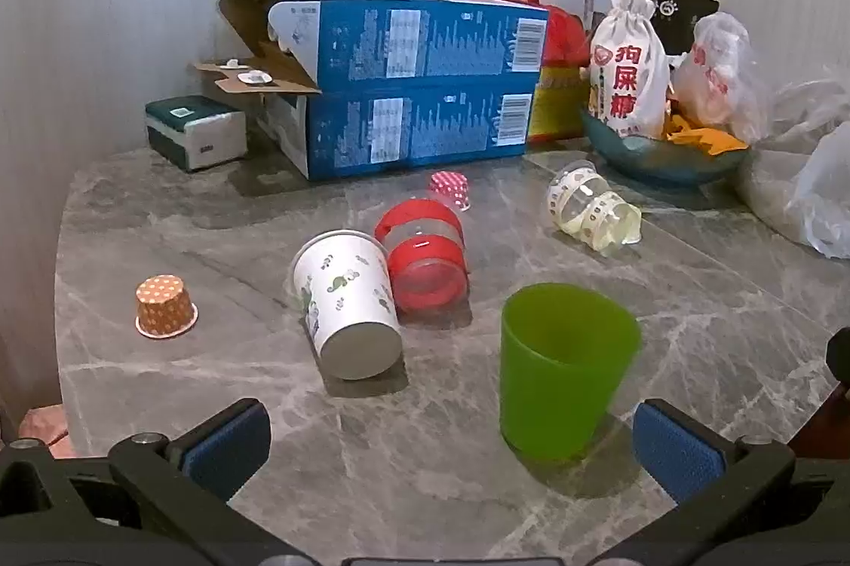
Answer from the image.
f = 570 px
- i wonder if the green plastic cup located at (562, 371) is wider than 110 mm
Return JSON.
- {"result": false}
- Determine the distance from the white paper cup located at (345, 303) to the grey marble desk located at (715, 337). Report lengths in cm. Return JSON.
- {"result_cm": 29.3}
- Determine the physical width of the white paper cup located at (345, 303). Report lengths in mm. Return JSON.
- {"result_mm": 56}
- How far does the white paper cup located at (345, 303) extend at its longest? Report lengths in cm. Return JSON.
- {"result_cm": 9.8}
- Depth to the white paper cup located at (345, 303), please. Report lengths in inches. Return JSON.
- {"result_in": 12.9}
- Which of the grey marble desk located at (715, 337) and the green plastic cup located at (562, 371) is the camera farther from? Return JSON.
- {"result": "grey marble desk"}
